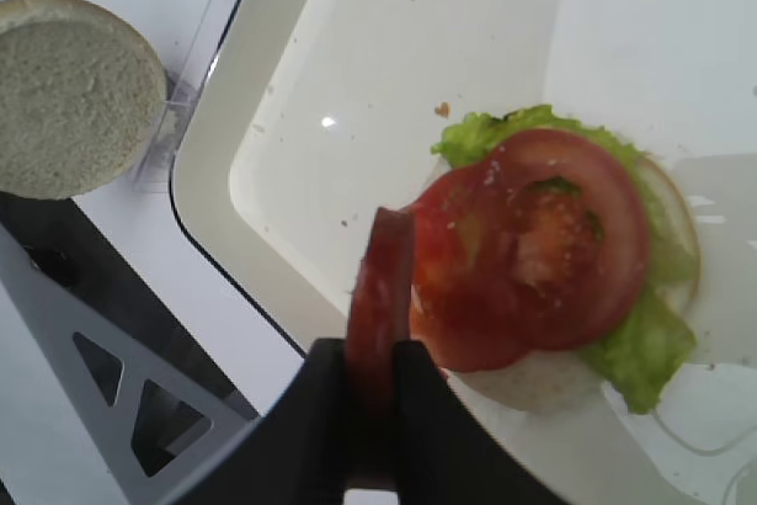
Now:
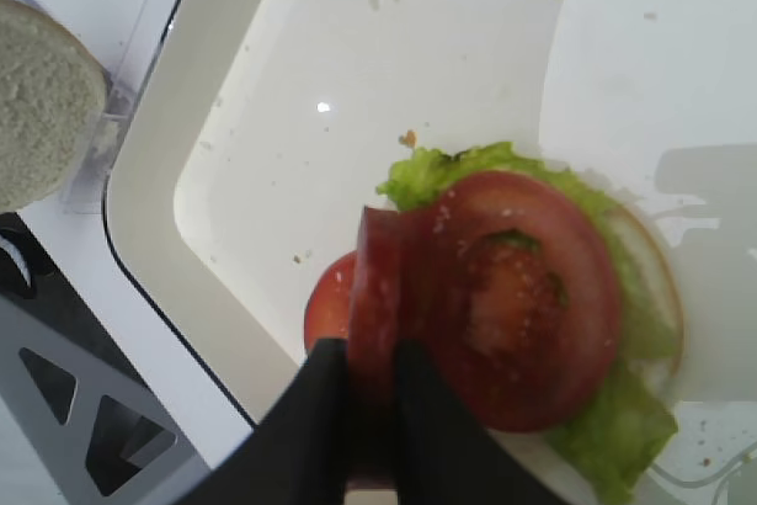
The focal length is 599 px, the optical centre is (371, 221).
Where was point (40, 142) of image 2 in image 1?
[109, 130]
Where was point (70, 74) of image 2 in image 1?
[138, 69]
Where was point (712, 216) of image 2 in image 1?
[722, 162]
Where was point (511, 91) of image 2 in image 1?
[544, 65]
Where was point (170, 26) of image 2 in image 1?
[230, 25]
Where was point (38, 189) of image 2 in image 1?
[106, 173]
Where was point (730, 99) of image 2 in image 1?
[735, 62]
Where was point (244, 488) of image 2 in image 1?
on the gripper
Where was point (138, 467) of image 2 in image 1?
[174, 454]
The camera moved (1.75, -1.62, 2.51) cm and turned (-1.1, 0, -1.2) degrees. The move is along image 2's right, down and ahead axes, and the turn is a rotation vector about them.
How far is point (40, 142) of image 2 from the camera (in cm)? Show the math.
Match in image 1: (109, 130)
Lens distortion: small
Without the rotation = (109, 130) rotated by (1.1, 0, 1.2) degrees = (110, 113)
Disparity in x = 110 − 40 = 70 px
Pixels from centre = 110 − 371 = -261 px
Depth = (focal length × move right − pixels from centre × move ahead) / disparity = (599 × 1.75 − (-261) × 2.51) / 70 = (1048.25 − (-655.11)) / 70 = 1703.36 / 70 = 24.3 cm
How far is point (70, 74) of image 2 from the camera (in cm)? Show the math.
Match in image 1: (138, 69)
Lens distortion: small
Without the rotation = (138, 69) rotated by (1.1, 0, 1.2) degrees = (140, 52)
Disparity in x = 140 − 70 = 70 px
Pixels from centre = 140 − 371 = -231 px
Depth = (focal length × move right − pixels from centre × move ahead) / disparity = (599 × 1.75 − (-231) × 2.51) / 70 = (1048.25 − (-579.81)) / 70 = 1628.06 / 70 = 23.3 cm
